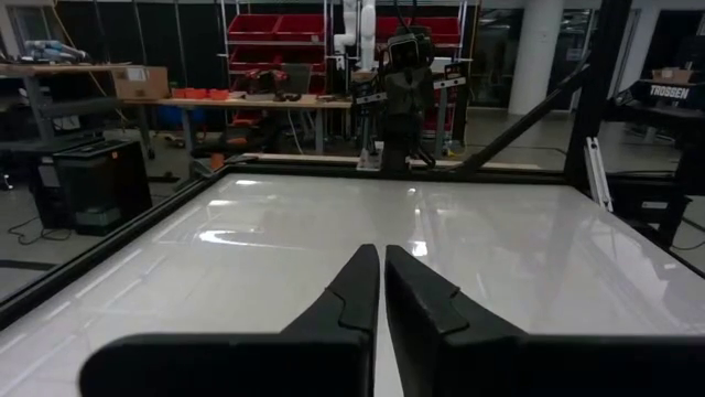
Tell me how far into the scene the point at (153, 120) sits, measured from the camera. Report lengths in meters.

4.11 metres from the camera.

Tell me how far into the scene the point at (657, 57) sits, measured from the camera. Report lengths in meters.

4.38 metres from the camera.

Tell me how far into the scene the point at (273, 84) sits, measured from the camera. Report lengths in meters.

3.00 metres from the camera.

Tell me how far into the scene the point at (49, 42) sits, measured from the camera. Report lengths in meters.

3.45 metres from the camera.

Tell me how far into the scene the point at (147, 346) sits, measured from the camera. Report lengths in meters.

0.03 metres from the camera.

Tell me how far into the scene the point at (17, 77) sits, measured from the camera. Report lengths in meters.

3.10 metres from the camera.

